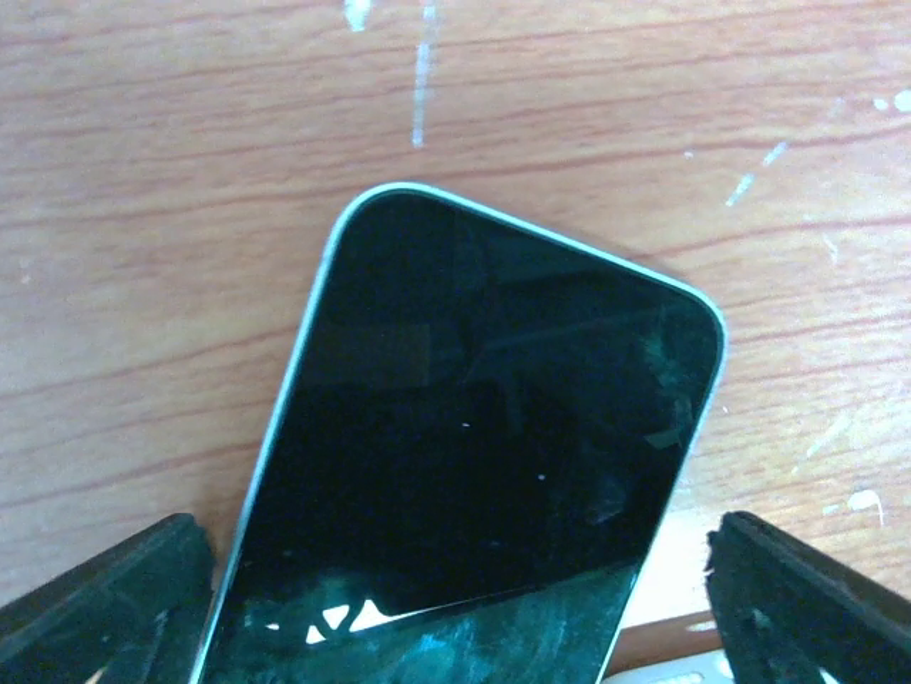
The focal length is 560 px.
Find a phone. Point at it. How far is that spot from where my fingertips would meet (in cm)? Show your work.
Where the fingertips would meet: at (458, 547), depth ≈ 9.5 cm
Phone: at (498, 385), depth ≈ 9.7 cm
Ahead = object depth - fingertip depth = 9.7 - 9.5 = 0.2 cm
Right of the fingertips ≈ 0.7 cm
Down from the fingertips ≈ -2.8 cm
Distance = √(ahead² + right² + down²) = √(0.2² + 0.7² + (-2.8)²) = 2.9 cm
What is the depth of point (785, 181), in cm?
10.1
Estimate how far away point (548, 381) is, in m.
0.10
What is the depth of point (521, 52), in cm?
9.1
